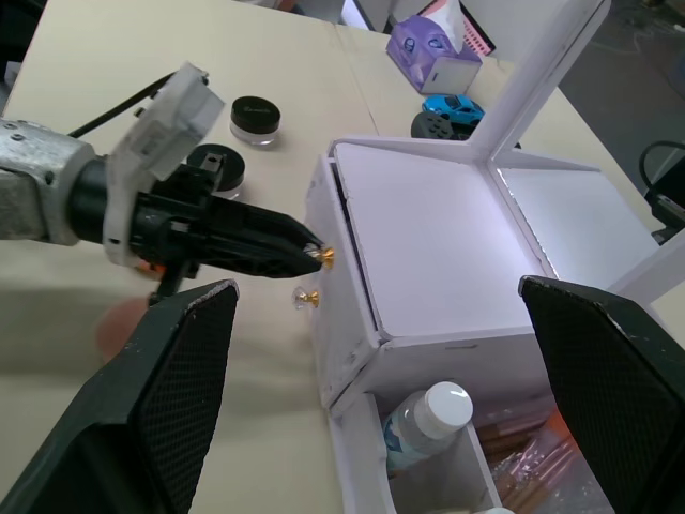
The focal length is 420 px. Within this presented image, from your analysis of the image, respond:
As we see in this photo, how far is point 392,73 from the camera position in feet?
2.14

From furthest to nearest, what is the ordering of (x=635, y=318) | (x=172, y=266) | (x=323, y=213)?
(x=323, y=213)
(x=172, y=266)
(x=635, y=318)

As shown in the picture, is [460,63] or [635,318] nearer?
[635,318]

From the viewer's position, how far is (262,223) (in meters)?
0.25

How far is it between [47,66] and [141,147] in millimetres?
357

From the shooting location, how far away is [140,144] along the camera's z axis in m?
0.19

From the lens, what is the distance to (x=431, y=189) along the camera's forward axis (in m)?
0.29

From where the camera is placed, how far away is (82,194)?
0.22m

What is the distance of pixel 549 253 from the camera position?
0.27m

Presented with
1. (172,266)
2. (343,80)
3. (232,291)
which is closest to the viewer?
(232,291)

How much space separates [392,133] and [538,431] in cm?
39.1

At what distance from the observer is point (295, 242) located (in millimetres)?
258

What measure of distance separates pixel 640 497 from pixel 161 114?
19.0 centimetres

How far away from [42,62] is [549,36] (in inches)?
18.91

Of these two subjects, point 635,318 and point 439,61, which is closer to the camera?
point 635,318

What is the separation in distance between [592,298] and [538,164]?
30.9 cm

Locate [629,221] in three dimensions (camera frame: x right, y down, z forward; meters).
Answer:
(0.226, -0.025, 0.326)

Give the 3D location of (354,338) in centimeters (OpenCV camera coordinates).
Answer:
(0.7, 4.8, 23.4)

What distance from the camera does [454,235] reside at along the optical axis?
0.27 meters

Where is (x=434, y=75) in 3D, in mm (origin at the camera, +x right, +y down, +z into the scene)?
(137, -266, 625)

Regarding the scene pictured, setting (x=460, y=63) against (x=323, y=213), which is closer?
(x=323, y=213)

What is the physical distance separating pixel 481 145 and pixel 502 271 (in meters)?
0.11

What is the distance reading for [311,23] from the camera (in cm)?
67.5
